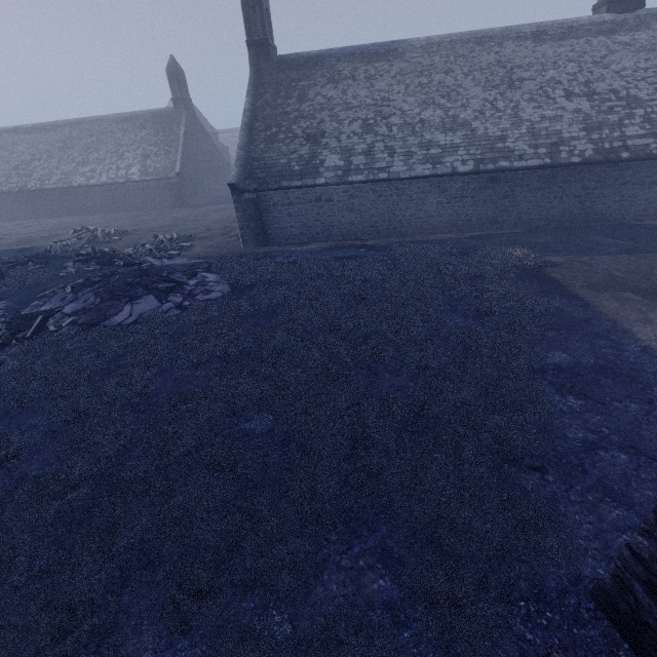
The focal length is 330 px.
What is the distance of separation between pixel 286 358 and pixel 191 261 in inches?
417

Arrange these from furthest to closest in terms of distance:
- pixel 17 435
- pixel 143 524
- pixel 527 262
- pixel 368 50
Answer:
pixel 368 50 → pixel 527 262 → pixel 17 435 → pixel 143 524

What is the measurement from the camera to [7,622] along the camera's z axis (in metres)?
3.60

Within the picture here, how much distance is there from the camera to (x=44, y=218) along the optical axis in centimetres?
3522

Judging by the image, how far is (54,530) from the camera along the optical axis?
4695 mm

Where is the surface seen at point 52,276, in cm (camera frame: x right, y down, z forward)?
(-1360, -256, 1620)

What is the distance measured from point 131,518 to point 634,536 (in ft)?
19.1

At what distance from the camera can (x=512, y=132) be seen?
51.0 feet

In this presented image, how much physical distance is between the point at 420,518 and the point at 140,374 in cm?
663

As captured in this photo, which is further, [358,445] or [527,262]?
[527,262]

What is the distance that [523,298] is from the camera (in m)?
9.12

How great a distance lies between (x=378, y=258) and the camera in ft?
43.5

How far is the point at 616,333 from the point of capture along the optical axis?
8000 mm

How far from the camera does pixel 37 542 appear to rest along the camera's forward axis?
457cm

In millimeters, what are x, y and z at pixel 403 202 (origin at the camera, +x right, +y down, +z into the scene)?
(3747, -6245, 16312)

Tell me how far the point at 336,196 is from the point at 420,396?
12.9 meters

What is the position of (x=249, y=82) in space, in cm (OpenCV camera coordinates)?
(-440, -1376, 1839)

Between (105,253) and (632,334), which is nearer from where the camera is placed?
(632,334)

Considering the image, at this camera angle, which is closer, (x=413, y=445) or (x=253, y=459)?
(x=413, y=445)

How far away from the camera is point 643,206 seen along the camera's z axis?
50.8 feet

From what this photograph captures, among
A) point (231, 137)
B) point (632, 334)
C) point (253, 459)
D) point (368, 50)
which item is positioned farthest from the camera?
point (231, 137)

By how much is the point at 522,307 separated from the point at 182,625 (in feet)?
31.1

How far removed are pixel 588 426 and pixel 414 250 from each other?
894cm
